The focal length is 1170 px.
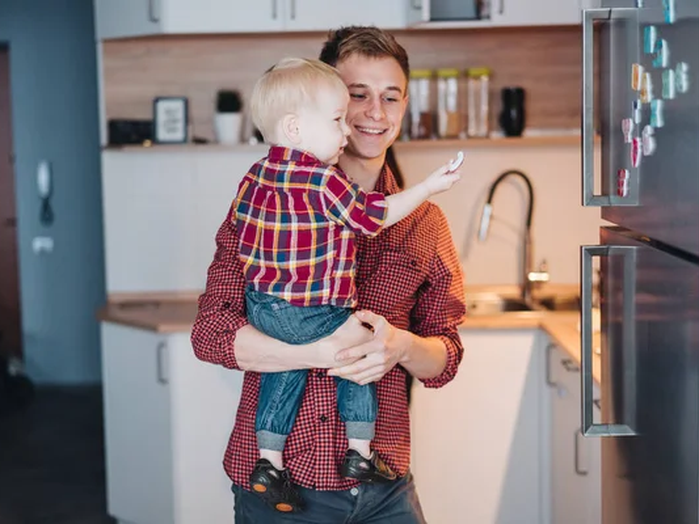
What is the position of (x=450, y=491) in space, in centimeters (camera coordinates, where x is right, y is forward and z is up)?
(34, 394, -77)

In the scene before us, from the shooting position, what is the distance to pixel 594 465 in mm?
3043

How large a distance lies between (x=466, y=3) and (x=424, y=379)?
7.55 ft

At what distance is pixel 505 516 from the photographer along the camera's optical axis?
3942 mm

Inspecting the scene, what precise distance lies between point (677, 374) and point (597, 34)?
733mm

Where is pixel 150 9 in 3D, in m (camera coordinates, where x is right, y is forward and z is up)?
(-0.72, 4.20, 0.91)

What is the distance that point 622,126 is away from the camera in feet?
6.00

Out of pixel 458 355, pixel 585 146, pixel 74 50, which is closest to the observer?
pixel 585 146

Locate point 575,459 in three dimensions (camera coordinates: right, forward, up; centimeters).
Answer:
(65, 338, -57)

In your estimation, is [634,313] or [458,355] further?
[458,355]

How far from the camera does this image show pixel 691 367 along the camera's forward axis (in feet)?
4.90

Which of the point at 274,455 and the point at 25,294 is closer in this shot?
the point at 274,455

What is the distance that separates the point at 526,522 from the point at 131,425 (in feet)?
4.63

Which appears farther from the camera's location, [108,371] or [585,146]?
[108,371]

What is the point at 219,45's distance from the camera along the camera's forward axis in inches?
177

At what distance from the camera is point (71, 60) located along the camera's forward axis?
6.93m

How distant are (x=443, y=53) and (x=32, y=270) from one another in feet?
11.7

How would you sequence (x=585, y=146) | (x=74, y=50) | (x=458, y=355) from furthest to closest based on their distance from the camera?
1. (x=74, y=50)
2. (x=458, y=355)
3. (x=585, y=146)

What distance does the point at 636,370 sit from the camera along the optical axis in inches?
71.4

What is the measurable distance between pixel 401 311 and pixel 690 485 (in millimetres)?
732

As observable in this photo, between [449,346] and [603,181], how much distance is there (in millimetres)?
421

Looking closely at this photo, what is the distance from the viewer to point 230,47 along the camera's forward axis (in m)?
4.50

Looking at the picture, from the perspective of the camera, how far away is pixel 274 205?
6.48 ft
